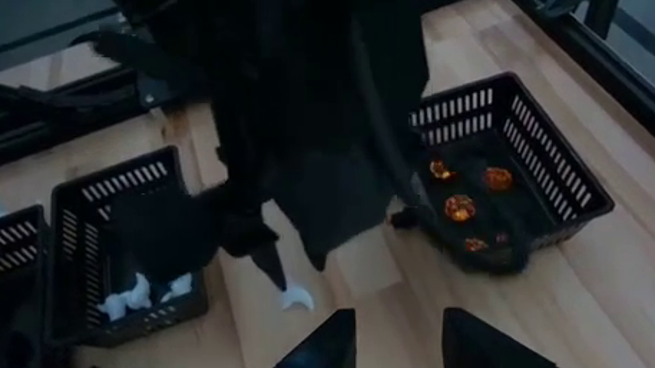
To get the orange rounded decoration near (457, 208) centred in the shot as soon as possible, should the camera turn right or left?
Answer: Right.
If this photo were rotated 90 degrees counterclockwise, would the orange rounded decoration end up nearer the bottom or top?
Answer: Top.
